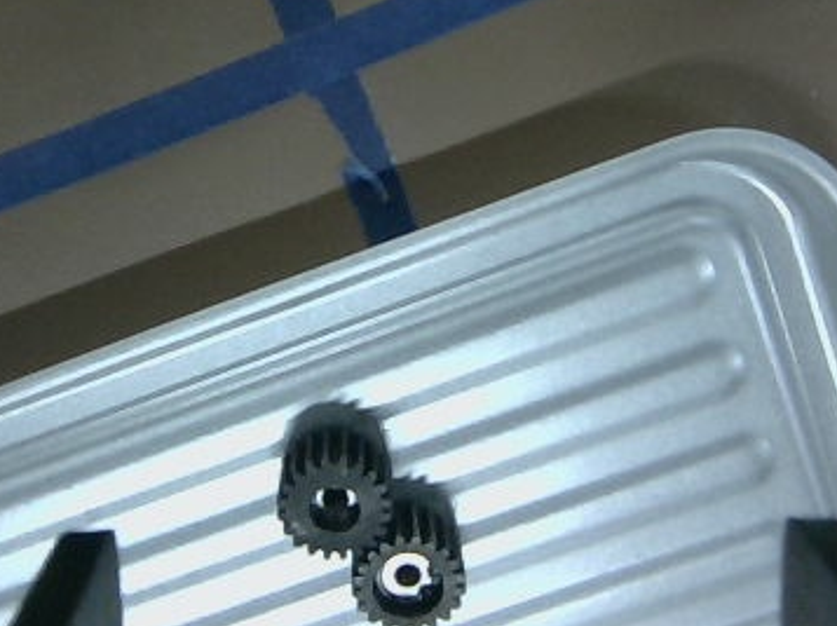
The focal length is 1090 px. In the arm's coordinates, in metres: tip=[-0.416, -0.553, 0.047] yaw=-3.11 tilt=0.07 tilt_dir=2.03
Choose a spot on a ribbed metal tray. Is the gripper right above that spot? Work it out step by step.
Ribbed metal tray: at (643, 357)
Spot straight below the gripper: (418, 413)
Gap right in the image ≈ 0.043 m
Gap up in the image ≈ 0.010 m
Image right, in the arm's axes = (cos(yaw), sin(yaw)) = (cos(-3.11), sin(-3.11)) = (-1.000, -0.032)
Image up, in the arm's axes = (-sin(yaw), cos(yaw)) = (0.032, -1.000)
Move = gap right × image right + gap up × image up = 0.043 × (-1.000, -0.032) + 0.010 × (0.032, -1.000) = (-0.043, -0.011) m
Goal = tip + move = (-0.416, -0.553) + (-0.043, -0.011) = (-0.459, -0.564) m
Length of the move = √((-0.043)² + (-0.011)²) = 0.044 m
Lined up (within 0.02 m)? 0.044 ≥ 0.02, so no
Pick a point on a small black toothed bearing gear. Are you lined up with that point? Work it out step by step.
Small black toothed bearing gear: at (409, 577)
Spot straight below the gripper: (418, 413)
Gap right in the image ≈ -0.003 m
Gap up in the image ≈ -0.029 m
Image right, in the arm's axes = (cos(yaw), sin(yaw)) = (cos(-3.11), sin(-3.11)) = (-1.000, -0.032)
Image up, in the arm's axes = (-sin(yaw), cos(yaw)) = (0.032, -1.000)
Move = gap right × image right + gap up × image up = -0.003 × (-1.000, -0.032) + (-0.029) × (0.032, -1.000) = (0.002, 0.029) m
Goal = tip + move = (-0.416, -0.553) + (0.002, 0.029) = (-0.414, -0.524) m
Length of the move = √(0.002² + 0.029²) = 0.029 m
Lined up (within 0.02 m)? 0.029 ≥ 0.02, so no
